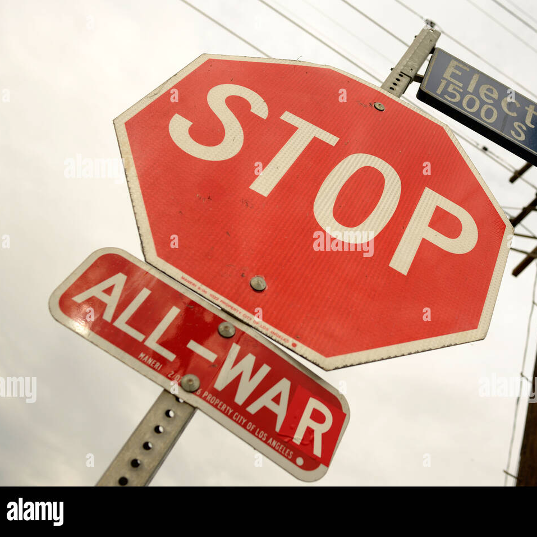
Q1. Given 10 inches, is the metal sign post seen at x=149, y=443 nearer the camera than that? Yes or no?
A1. No

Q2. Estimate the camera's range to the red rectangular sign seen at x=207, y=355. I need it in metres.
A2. 0.688

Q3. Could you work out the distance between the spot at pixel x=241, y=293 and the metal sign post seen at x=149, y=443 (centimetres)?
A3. 21.1

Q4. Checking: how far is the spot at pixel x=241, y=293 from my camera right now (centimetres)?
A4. 72.2

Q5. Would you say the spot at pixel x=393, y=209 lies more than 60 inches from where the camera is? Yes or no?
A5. No

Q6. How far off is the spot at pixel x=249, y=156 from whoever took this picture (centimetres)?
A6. 83.7

